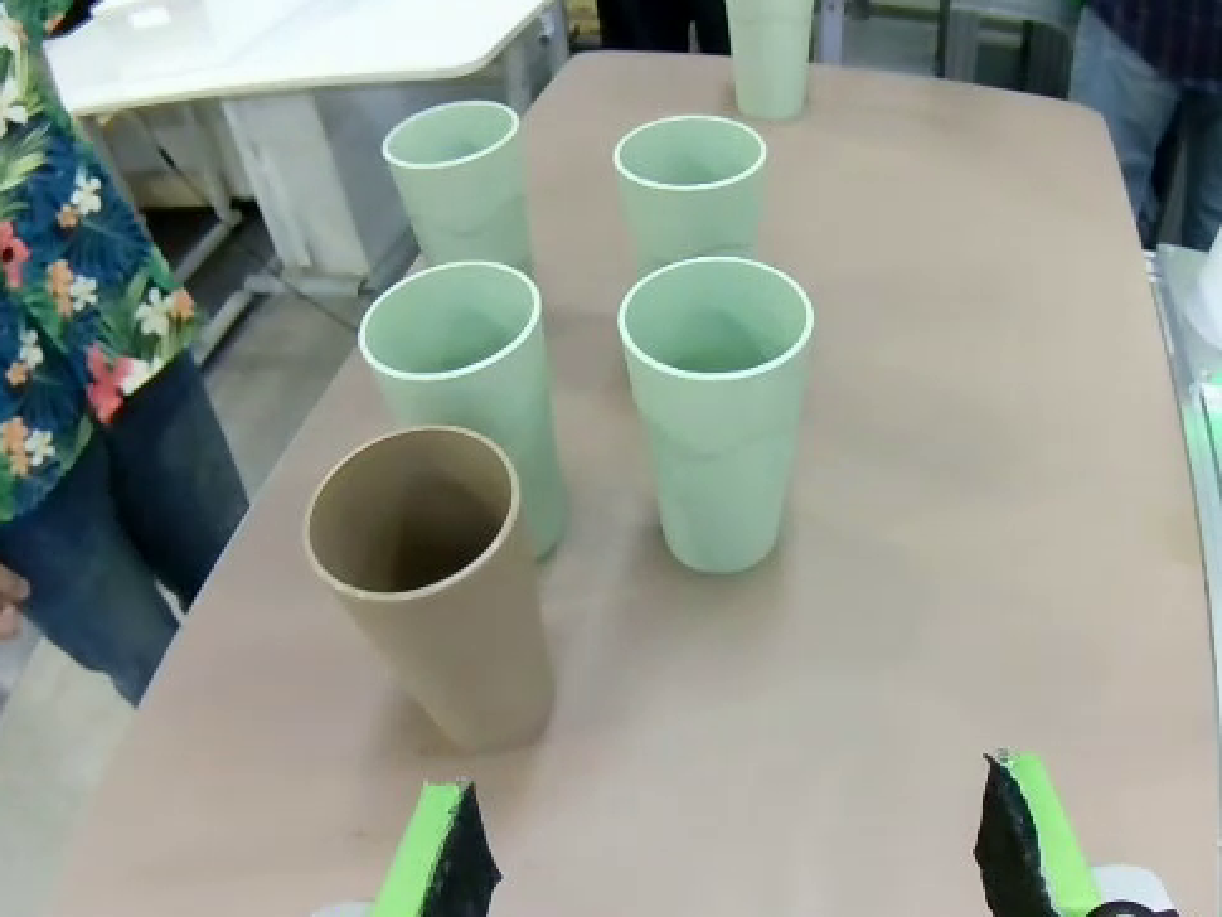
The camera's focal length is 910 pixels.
the pale mint green matte tumbler @ x=714, y=328 width across: 7 cm
nearer of the tan-brown matte tapered tumbler @ x=416, y=527 and the floral shirt: The tan-brown matte tapered tumbler
depth of the pale mint green matte tumbler @ x=714, y=328: 46 cm
